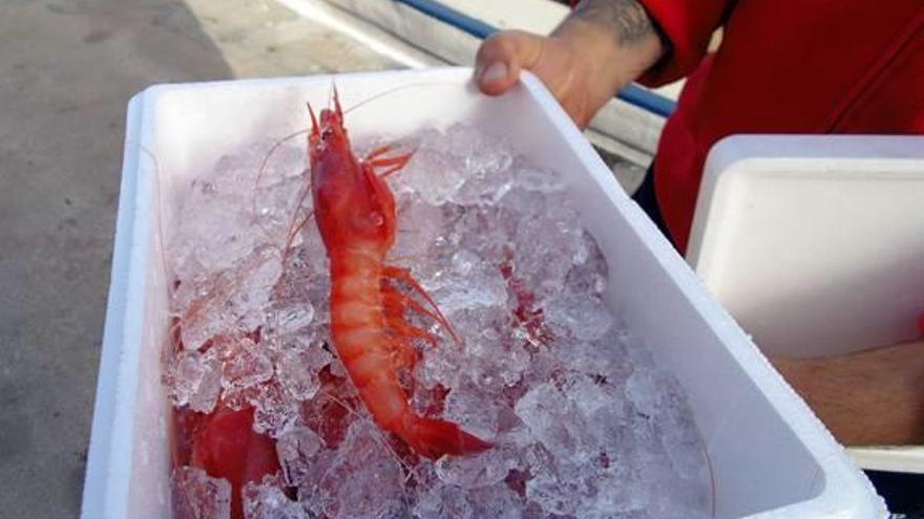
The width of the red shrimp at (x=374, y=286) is 35 mm.
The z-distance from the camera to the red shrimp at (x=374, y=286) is 632 mm.
